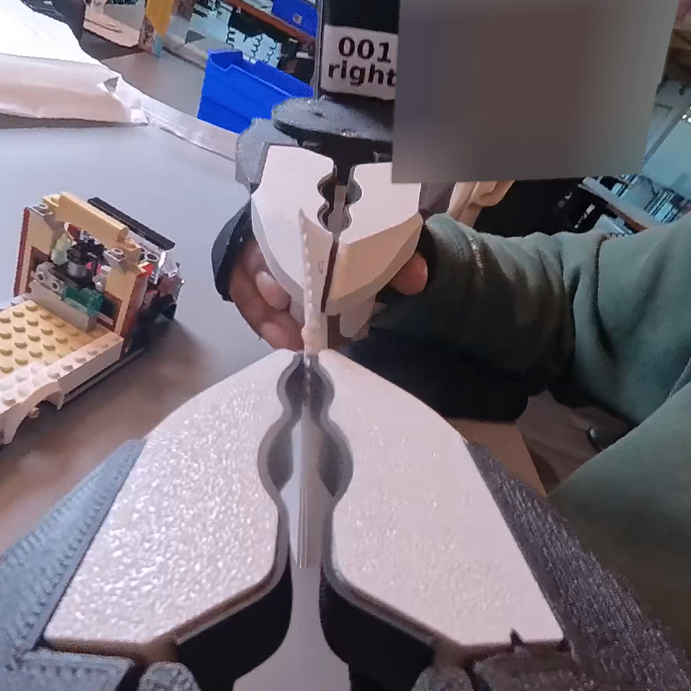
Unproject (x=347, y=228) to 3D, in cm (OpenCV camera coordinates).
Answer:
(0.0, -3.6, 17.7)

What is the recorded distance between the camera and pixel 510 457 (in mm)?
380

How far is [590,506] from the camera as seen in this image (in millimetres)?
311

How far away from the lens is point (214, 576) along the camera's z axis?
2.66 inches

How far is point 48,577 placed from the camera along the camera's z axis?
0.216 feet

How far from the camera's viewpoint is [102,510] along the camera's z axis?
0.251 feet

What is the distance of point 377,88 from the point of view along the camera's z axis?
0.867 feet

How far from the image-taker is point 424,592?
6.8 centimetres

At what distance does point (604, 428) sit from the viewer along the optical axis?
2.392m

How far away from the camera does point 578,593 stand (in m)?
0.069
